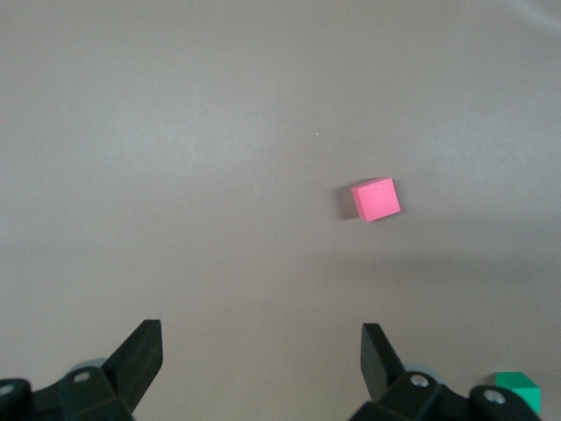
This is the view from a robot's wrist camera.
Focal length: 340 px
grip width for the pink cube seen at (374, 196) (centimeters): 6.8
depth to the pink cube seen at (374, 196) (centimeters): 56.8
